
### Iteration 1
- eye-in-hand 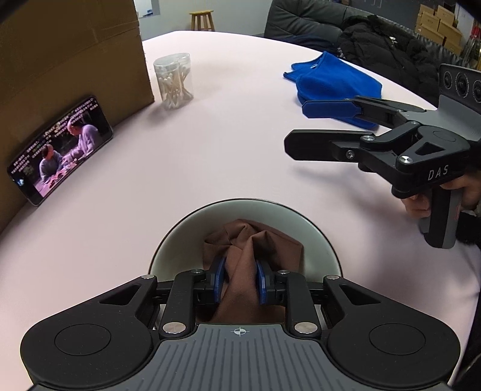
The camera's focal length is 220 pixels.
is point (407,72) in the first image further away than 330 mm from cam Yep

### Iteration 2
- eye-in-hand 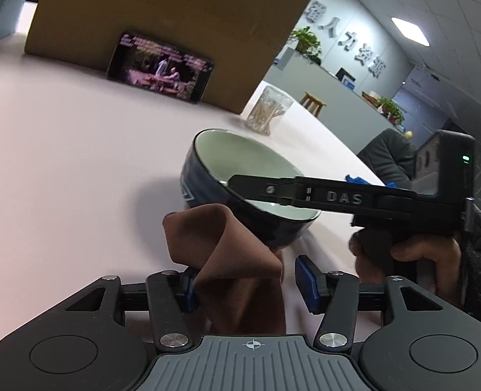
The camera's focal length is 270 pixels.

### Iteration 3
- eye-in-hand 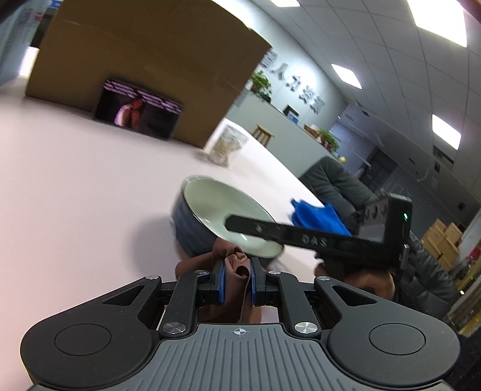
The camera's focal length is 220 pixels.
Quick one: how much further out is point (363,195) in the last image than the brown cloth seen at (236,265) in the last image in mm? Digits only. 1676
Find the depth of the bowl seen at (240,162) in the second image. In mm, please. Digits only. 242
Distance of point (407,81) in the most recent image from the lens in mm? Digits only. 2199
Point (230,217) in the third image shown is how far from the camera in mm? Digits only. 229
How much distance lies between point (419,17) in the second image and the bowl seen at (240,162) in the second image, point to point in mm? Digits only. 4384
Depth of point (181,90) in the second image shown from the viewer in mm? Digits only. 409
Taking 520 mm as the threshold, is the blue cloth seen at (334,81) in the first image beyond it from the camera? Nope
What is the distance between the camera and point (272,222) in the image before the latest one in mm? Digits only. 171
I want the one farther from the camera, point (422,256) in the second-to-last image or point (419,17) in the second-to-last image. point (419,17) in the second-to-last image
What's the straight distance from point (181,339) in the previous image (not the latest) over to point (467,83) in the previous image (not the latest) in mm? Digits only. 5624
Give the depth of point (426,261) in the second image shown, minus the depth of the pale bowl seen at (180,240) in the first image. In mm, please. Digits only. 51
